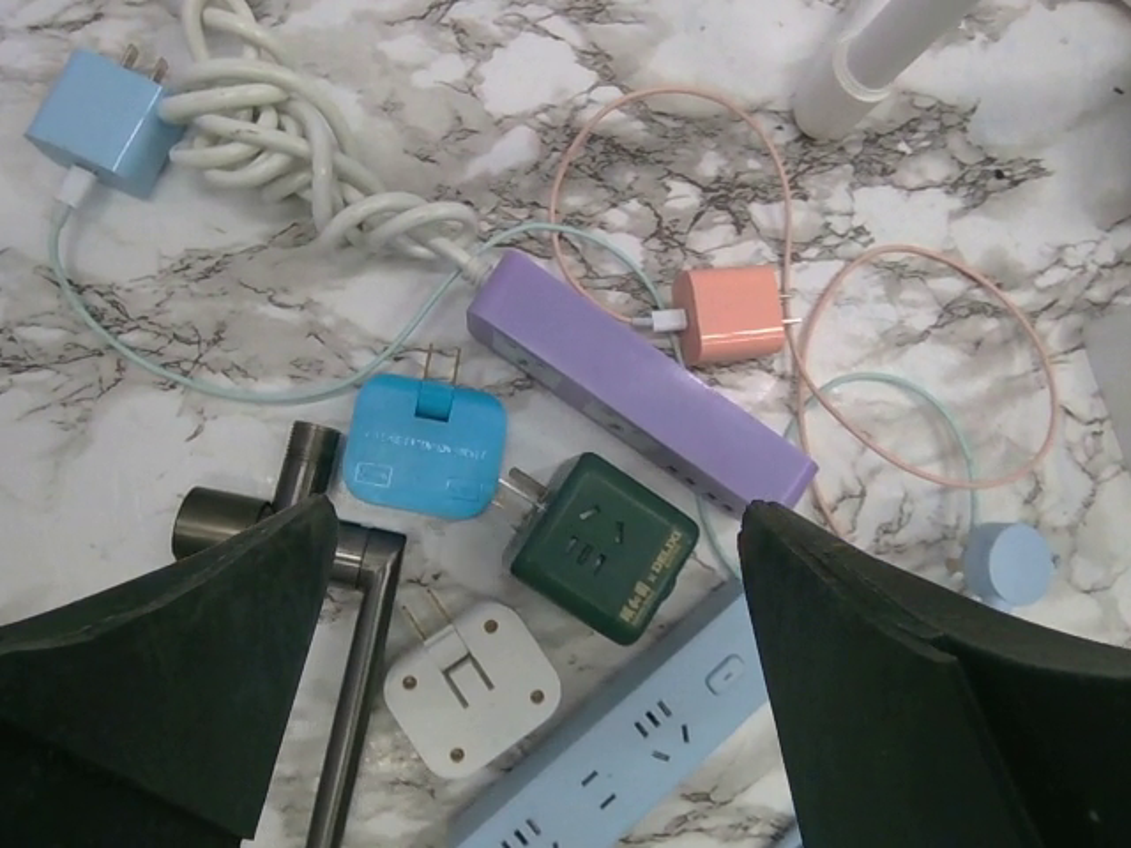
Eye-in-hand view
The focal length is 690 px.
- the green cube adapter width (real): 5.5 centimetres
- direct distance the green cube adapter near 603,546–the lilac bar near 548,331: 8.7 centimetres
